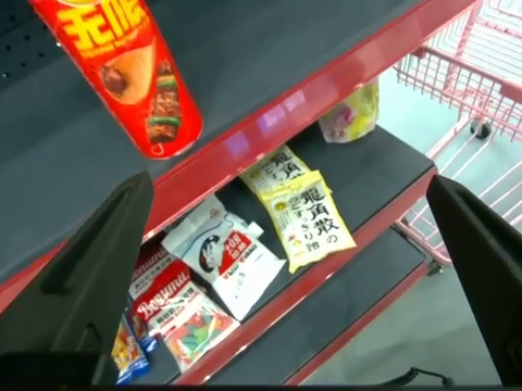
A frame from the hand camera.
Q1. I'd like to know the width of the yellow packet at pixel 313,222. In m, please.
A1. 0.124 metres.

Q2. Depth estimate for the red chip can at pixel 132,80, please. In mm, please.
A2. 256 millimetres.

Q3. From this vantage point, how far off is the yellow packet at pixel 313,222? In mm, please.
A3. 701 millimetres.

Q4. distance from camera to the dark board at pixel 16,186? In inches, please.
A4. 14.0 inches.

